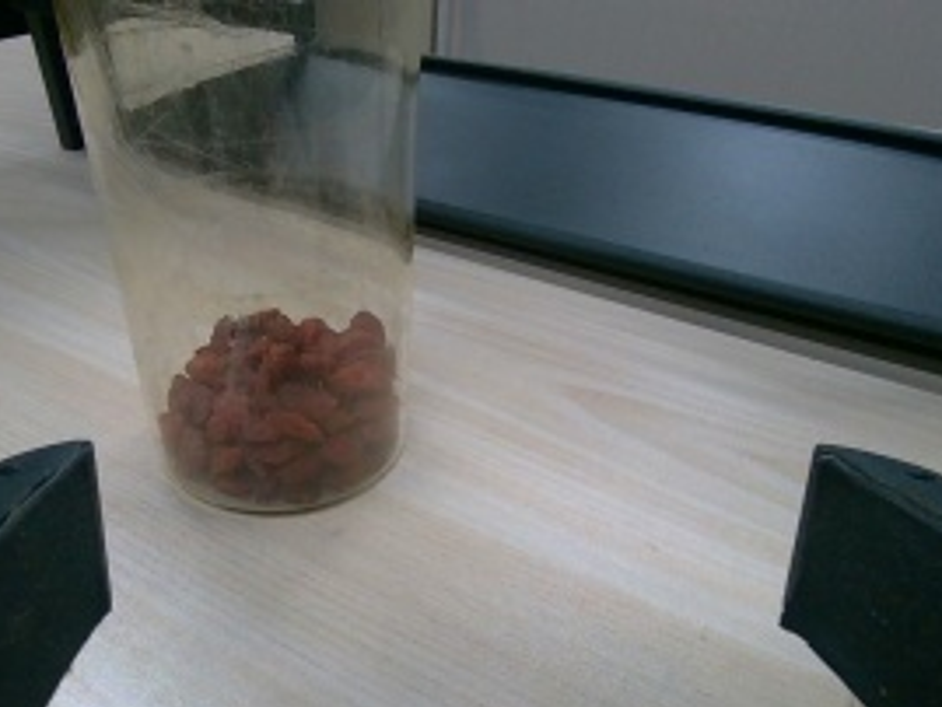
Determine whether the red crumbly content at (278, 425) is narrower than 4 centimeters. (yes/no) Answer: no
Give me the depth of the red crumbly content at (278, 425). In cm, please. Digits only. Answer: 16.5
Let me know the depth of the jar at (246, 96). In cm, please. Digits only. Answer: 12.7
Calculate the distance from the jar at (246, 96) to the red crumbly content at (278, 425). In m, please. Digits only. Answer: 0.067
